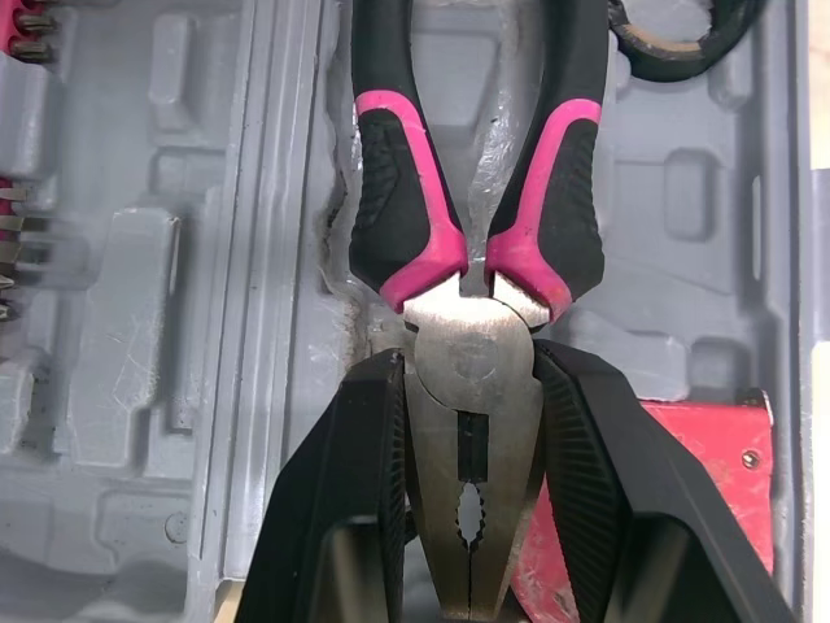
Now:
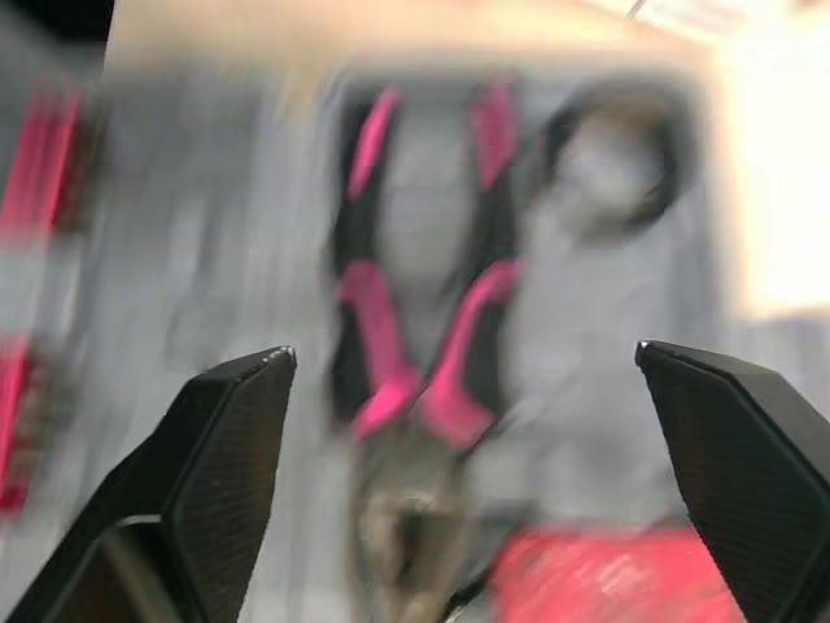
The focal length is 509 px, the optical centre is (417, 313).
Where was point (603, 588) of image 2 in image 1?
hidden
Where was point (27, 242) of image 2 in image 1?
out of view
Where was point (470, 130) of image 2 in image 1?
out of view
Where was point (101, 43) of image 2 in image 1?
out of view
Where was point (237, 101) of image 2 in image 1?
out of view
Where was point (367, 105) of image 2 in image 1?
out of view
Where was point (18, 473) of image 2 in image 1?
out of view
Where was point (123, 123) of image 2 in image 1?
out of view
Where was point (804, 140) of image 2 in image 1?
out of view
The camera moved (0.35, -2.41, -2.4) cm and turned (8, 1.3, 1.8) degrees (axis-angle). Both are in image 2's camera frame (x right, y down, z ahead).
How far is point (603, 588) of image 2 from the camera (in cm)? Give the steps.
Same point in image 1: hidden, so can't triangulate
Depth ≈ 13.9 cm
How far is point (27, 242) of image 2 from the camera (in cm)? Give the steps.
Same point in image 1: out of view, so can't triangulate
Depth ≈ 17.4 cm
